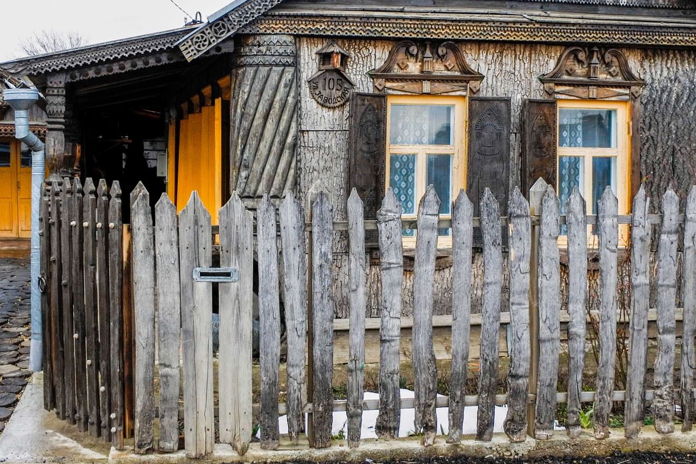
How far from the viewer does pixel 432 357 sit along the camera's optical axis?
5133 millimetres

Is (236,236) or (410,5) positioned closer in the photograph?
(236,236)

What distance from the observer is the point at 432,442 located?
5128 mm

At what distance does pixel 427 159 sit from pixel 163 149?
417 inches

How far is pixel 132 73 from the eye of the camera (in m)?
9.32

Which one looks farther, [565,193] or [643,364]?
[565,193]

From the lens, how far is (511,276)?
16.9 feet

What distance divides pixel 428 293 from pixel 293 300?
0.77 metres

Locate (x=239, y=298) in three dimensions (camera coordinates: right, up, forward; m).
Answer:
(-0.62, -0.38, 4.99)

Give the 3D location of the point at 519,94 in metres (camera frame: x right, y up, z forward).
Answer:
(1.66, 1.33, 8.39)

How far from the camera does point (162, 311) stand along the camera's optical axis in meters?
4.90

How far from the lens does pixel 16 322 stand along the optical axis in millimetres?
9779

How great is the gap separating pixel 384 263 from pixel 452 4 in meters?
4.15

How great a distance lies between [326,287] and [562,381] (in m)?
2.95

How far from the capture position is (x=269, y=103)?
793 cm

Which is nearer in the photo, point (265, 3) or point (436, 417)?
point (436, 417)

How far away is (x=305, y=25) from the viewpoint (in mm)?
7910

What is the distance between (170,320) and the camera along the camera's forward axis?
492cm

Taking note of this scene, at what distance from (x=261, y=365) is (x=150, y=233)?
97 cm

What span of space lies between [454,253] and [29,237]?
16029 mm

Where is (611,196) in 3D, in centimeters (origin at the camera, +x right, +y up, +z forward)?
(151, 21, 500)
